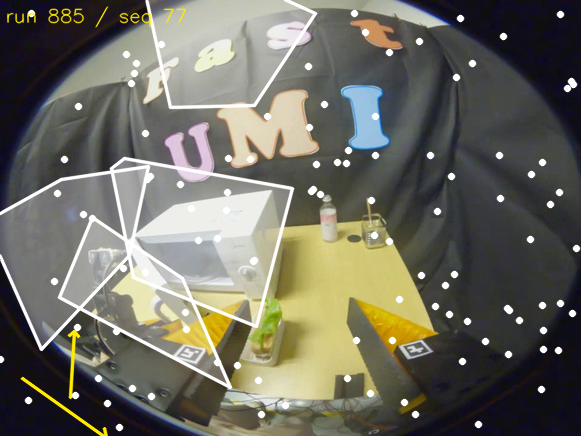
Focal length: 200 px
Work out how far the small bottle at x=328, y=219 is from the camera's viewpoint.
~0.680m
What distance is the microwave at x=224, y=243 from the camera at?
~0.401m
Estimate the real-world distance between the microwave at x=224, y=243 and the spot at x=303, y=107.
~0.585m
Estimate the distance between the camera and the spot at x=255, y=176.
~0.778m
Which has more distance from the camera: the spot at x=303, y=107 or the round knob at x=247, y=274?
the spot at x=303, y=107
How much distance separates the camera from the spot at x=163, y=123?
~0.682m
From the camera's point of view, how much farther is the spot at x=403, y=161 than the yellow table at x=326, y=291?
~0.143m
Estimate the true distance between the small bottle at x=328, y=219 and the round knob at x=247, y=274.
~0.373m
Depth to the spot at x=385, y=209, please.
~0.751m
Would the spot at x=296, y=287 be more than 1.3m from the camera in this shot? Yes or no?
no
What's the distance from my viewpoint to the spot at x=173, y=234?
~0.434m
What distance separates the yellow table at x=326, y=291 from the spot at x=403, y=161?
~0.605m
